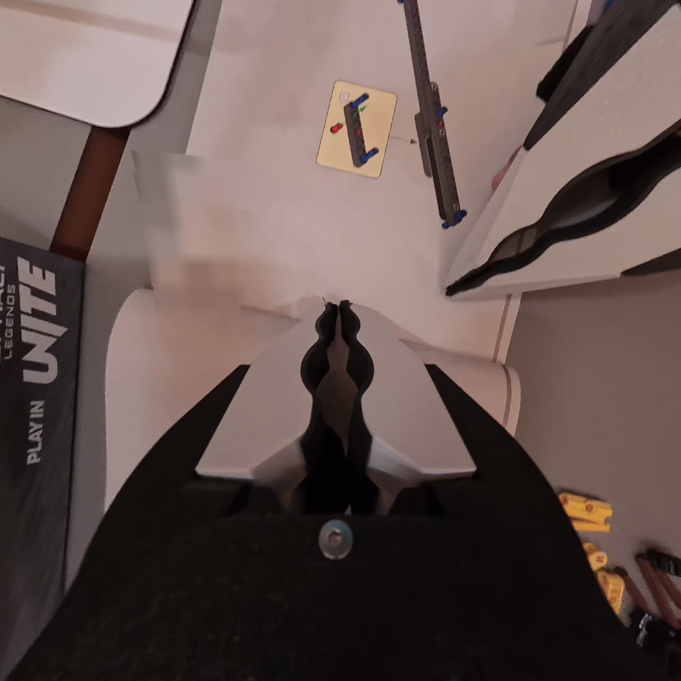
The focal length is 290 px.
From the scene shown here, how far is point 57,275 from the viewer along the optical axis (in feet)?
0.458

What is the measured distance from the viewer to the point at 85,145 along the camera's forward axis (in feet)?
0.514

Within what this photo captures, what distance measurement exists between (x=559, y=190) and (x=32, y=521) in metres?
0.266

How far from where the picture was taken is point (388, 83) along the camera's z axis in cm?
15.4

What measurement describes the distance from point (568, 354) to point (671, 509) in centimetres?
10.4

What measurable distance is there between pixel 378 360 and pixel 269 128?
0.464ft

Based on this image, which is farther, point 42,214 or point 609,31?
point 42,214

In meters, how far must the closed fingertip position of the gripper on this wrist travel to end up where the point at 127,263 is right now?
0.120

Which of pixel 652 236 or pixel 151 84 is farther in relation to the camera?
pixel 151 84

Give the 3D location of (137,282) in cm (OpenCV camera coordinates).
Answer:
(-11.1, -3.2, 15.6)

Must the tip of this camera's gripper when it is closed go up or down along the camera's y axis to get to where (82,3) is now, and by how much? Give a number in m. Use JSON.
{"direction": "up", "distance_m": 0.166}

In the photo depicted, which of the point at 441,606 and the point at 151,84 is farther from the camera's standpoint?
the point at 151,84

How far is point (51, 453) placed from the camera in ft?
0.466

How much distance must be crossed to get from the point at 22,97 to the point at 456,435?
0.866 ft

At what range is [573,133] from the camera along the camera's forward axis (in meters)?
0.095

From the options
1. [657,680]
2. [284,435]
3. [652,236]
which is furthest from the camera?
[652,236]

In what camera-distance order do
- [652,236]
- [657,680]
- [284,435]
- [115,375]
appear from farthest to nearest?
[115,375] > [652,236] > [284,435] > [657,680]

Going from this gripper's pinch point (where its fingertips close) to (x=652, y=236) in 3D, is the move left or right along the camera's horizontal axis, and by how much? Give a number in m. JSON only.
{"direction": "right", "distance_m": 0.105}

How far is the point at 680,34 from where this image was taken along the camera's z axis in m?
0.076

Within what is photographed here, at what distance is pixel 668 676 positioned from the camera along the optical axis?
14.2 centimetres

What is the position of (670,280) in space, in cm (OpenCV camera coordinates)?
(18.4, -3.4, 15.9)

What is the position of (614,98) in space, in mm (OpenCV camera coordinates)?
(83, -74, 87)

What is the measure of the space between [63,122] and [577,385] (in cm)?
31.8

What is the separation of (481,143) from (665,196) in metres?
0.093

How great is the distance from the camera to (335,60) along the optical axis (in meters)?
0.154

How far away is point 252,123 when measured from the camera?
15.3 cm

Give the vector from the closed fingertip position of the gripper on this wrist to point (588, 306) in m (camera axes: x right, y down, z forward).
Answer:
(0.138, -0.005, 0.006)
